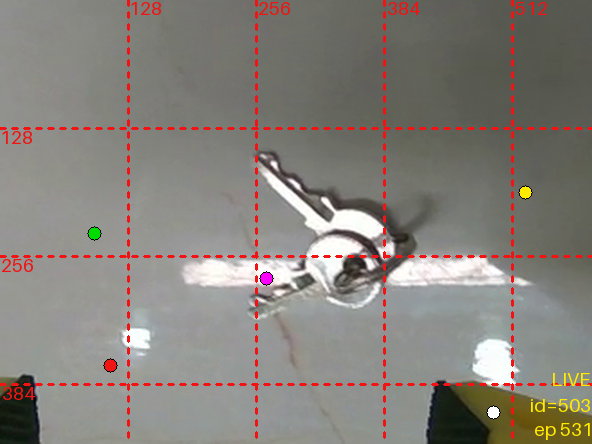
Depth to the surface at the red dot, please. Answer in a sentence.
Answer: The image puts the surface at the red dot at a depth of 161 mm.
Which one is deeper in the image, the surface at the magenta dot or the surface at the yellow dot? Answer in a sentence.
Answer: Of the pair the surface at the yellow dot and the surface at the magenta dot, the one farther out is the surface at the magenta dot.
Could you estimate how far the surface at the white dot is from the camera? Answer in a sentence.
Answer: The depth of the surface at the white dot is 85 mm.
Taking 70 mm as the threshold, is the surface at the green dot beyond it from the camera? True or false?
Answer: True.
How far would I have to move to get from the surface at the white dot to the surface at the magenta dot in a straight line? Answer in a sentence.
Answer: The actual distance between the surface at the white dot and the surface at the magenta dot is close to 60 mm.
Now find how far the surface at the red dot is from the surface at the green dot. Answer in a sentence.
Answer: Measured point to point, the surface at the green dot and the surface at the red dot are 32 mm apart.
